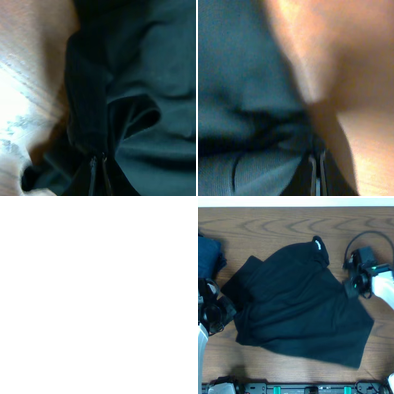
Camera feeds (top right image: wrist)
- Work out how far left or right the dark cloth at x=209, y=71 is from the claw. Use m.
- 0.073 m left
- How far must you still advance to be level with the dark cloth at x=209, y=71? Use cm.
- Approx. 4.3 cm
